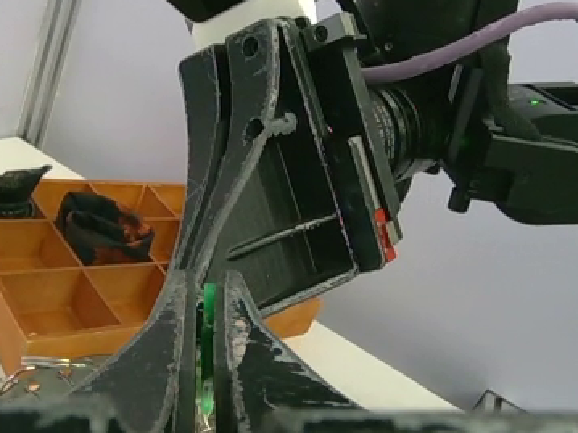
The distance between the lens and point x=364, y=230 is 23.6 cm.
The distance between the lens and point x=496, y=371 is 76.8 cm.
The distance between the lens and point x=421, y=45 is 28.6 cm.
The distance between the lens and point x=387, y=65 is 29.1 cm.
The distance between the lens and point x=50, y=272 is 54.6 cm.
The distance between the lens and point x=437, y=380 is 79.6 cm.
